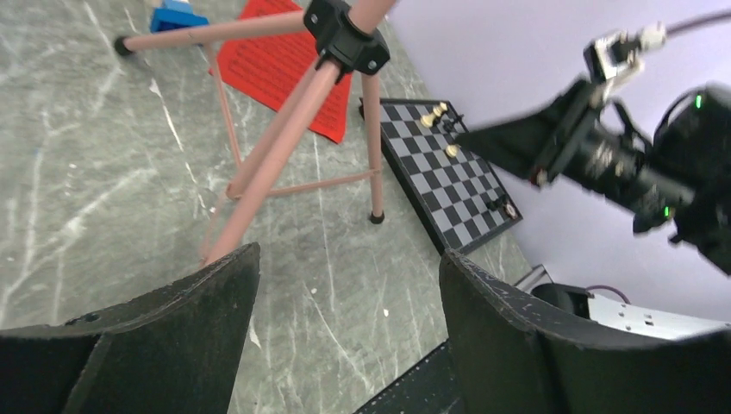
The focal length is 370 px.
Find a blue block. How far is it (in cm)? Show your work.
Position in the image: (168, 19)
Endpoints: (152, 20), (207, 20)
Apparent span = 207 − 152 = 55 px
Physical span ≈ 6.5 cm
Depth = focal length × physical span / apparent span = 370 × 6.5 / 55 = 43.7 cm
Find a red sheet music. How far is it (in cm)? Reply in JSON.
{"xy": [265, 62], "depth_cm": 56.0}
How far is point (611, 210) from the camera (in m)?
0.692
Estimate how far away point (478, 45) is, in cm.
80.8
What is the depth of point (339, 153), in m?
0.567
